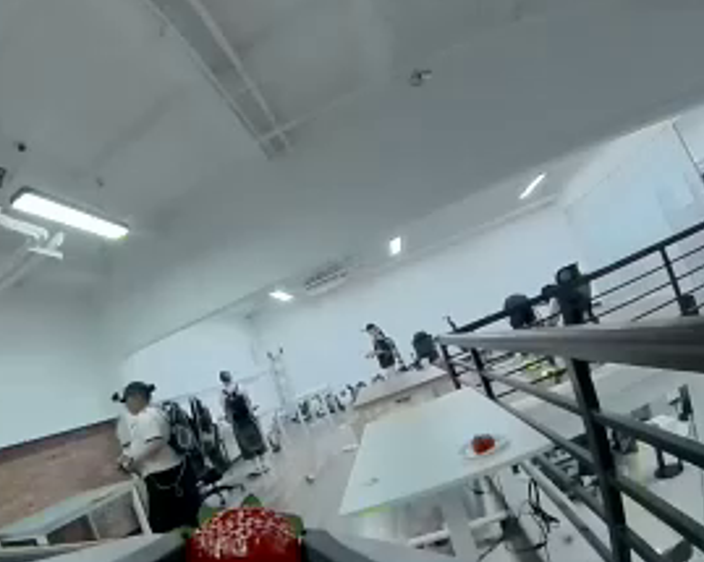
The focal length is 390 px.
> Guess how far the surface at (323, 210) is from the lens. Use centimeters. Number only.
407
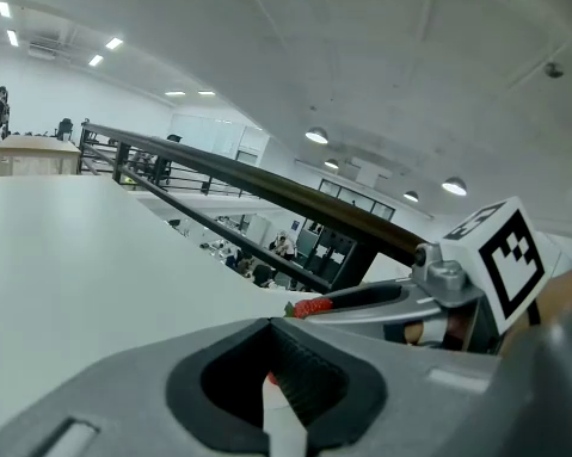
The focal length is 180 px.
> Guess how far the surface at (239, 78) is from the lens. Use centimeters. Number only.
282
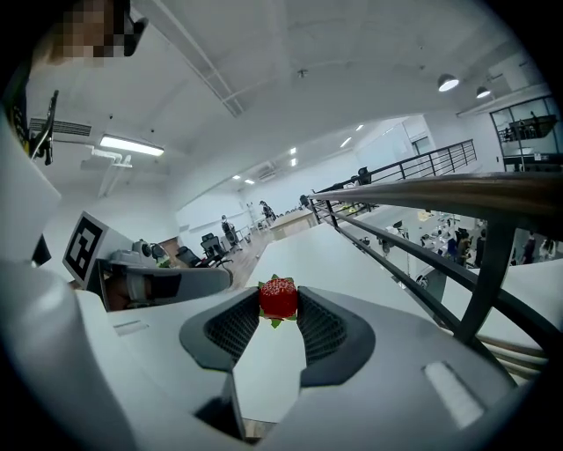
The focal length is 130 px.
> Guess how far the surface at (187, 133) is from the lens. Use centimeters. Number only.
223
